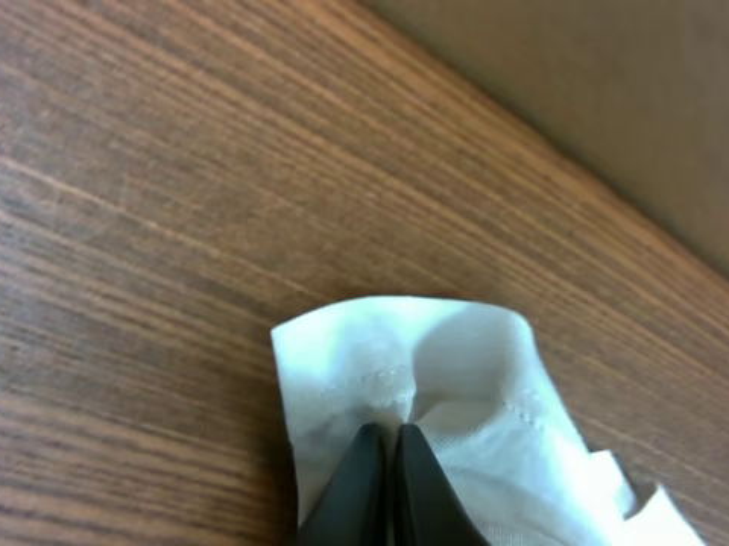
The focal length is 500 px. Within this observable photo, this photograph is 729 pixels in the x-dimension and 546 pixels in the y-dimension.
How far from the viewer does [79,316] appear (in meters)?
0.09

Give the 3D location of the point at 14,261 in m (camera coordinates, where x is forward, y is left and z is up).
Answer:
(0.085, 0.058, 0.002)

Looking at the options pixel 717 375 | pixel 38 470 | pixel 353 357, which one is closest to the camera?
pixel 38 470

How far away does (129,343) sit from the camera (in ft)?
0.29

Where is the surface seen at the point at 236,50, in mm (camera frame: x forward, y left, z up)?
(103, 26, 46)

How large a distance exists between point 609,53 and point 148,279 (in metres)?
0.10

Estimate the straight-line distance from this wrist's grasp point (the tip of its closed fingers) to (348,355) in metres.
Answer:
0.02

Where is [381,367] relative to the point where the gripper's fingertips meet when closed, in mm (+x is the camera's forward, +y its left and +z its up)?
(10, 1, 14)

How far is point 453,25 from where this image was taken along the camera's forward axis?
11.3 cm

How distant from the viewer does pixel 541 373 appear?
4.69 inches

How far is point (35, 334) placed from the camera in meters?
0.08

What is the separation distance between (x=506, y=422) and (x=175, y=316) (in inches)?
2.93

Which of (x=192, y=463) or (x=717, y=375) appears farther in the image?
(x=717, y=375)

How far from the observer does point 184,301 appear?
9.4 centimetres

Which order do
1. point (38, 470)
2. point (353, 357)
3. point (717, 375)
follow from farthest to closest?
1. point (717, 375)
2. point (353, 357)
3. point (38, 470)

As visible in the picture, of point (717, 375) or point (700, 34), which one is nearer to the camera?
point (700, 34)

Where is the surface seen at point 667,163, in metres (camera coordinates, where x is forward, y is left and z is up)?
(0.123, -0.079, 0.029)

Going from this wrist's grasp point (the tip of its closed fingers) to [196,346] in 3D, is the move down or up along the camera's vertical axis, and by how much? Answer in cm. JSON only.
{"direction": "up", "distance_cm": 2.0}

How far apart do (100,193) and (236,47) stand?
0.132 feet

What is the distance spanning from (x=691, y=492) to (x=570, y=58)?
128 millimetres

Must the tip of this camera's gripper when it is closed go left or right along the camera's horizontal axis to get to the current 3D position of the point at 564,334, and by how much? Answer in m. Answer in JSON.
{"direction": "right", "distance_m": 0.048}

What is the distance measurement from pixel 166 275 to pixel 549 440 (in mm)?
92

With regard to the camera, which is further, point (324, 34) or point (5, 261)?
point (324, 34)

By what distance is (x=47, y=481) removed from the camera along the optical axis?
82 mm

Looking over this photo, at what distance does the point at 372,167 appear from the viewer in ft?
0.37

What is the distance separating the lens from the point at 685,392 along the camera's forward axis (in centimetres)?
14.3

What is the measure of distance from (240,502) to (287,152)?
69 mm
